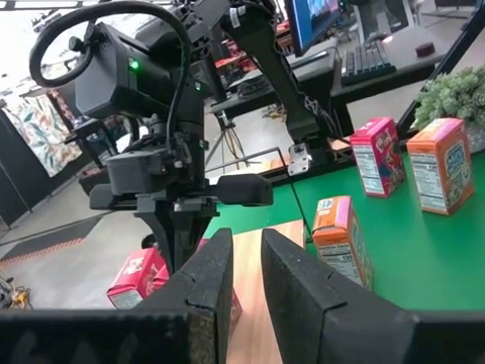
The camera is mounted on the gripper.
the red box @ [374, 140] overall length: 13.7cm.
